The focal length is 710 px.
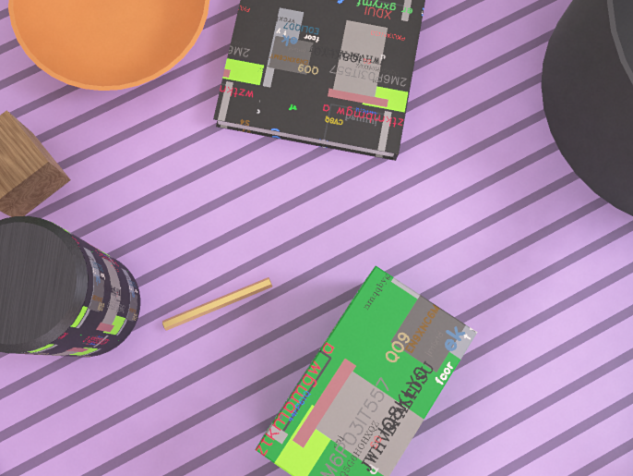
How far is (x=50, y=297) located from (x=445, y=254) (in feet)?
0.81

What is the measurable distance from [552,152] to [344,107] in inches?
5.69

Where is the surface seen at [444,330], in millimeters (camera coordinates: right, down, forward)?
(69, 50, 385)

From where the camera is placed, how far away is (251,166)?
475 millimetres

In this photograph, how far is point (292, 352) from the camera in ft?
1.49

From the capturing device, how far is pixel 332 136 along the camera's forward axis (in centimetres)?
46.4

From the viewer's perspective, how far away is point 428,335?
0.38 meters

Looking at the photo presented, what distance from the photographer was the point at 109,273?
386 millimetres

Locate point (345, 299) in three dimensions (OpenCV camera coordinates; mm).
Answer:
(19, 39, 460)

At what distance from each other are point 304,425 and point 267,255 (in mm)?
128

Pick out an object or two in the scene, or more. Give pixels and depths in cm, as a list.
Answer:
- block (9, 166): 42.8 cm
- box (366, 392): 37.8 cm
- bowl (108, 16): 48.8 cm

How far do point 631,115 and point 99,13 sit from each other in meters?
0.35

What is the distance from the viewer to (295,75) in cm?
47.1

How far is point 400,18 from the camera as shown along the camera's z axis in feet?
1.57

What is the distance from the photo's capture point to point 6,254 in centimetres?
33.9
